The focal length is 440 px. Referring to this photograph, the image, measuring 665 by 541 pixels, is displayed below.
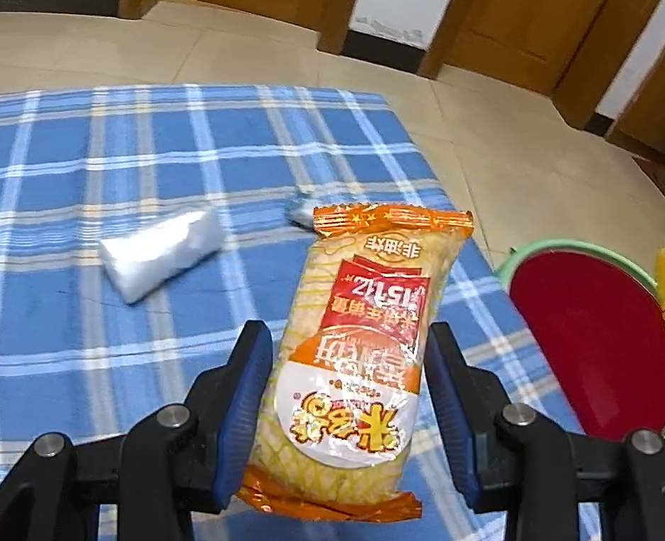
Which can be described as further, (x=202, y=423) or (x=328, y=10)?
(x=328, y=10)

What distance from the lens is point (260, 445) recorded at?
9.9 centimetres

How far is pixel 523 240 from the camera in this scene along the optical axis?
126.3 centimetres

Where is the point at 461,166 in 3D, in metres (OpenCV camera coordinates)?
(0.437, -0.349, 1.411)

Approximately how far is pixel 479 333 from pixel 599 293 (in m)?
0.257

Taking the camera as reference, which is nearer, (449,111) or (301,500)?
(301,500)

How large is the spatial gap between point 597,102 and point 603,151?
26.5cm

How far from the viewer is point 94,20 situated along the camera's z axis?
4.719 feet

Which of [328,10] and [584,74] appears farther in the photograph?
[584,74]

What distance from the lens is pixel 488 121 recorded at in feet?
5.525

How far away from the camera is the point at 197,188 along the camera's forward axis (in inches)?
11.57

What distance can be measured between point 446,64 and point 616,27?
935 mm

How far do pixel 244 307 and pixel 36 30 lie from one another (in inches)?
74.16

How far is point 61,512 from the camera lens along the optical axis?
55mm

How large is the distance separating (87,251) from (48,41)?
5.496 ft

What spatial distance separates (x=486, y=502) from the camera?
69mm

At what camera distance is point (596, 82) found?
5.832ft

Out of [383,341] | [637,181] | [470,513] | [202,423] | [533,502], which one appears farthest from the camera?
[637,181]

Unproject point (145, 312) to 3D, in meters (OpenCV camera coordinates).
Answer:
(-0.105, 0.025, 0.229)

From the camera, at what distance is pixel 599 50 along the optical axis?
171.7cm

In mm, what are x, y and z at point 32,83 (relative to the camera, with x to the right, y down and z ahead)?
(-1034, -593, 1128)

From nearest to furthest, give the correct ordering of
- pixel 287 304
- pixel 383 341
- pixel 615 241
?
pixel 383 341 < pixel 287 304 < pixel 615 241

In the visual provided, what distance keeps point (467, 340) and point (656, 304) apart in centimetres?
28.6
